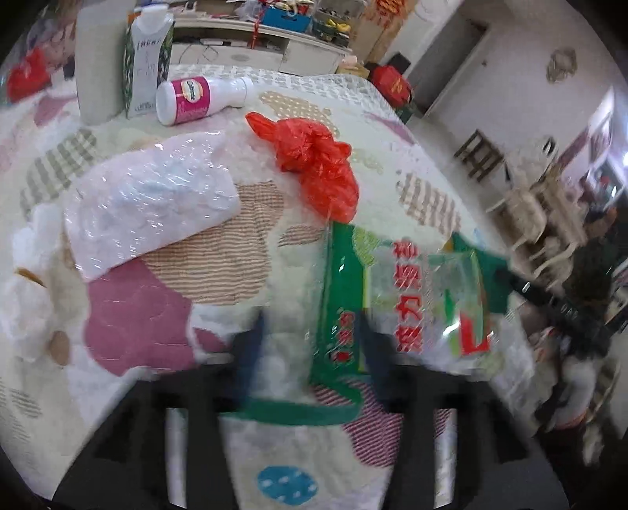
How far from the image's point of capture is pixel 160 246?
0.420 feet

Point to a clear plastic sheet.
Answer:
(153, 200)

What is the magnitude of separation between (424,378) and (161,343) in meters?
0.13

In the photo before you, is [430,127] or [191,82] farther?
[430,127]

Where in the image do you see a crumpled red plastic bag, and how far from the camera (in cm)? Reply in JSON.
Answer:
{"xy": [318, 165], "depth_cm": 18.1}

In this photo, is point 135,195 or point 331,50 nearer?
point 135,195

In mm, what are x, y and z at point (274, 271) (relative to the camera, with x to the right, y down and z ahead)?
(-23, 10, 157)

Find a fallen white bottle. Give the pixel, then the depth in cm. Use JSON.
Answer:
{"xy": [200, 98], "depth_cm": 18.6}

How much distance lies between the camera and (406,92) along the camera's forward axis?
57.36 inches

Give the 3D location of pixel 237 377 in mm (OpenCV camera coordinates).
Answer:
(-25, 40, 72)

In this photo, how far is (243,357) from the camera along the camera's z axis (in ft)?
0.26

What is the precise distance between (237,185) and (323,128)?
0.09m

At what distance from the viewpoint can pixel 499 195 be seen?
2037 millimetres

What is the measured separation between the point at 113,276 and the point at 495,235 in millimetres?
2366

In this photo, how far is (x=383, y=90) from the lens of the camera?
142.5cm

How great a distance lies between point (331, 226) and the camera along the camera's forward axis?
16.9 cm

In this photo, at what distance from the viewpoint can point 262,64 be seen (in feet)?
3.92

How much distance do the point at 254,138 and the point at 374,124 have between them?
0.25 m

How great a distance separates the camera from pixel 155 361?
10.3cm

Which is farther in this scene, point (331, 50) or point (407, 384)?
point (331, 50)
